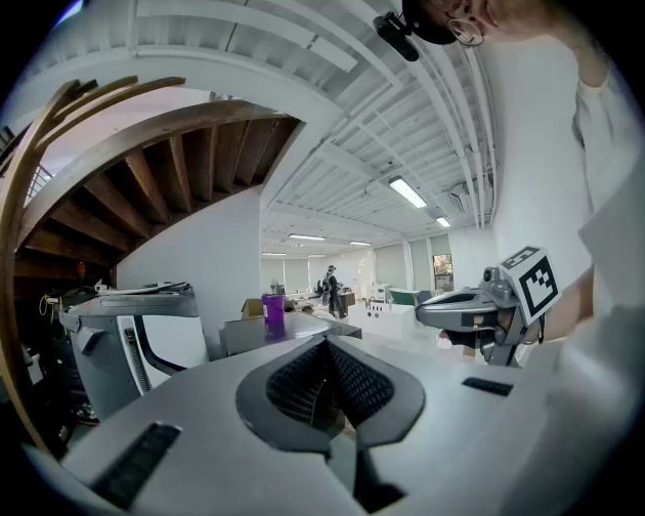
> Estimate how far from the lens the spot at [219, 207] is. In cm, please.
171.2 centimeters
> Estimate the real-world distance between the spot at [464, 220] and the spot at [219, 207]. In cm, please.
603.3 centimeters
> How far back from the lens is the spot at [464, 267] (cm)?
396.9 centimeters
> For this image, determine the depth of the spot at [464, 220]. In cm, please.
369.3 centimeters
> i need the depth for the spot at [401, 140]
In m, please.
1.415 meters
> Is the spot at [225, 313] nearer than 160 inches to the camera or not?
yes
